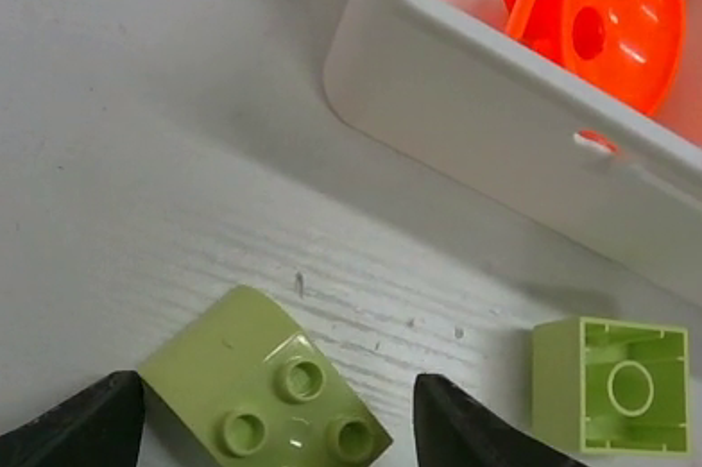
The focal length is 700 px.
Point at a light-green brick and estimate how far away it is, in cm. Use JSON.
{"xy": [271, 430], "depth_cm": 14.1}
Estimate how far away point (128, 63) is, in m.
0.164
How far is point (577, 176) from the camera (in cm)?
15.3
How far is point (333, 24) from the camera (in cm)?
18.0
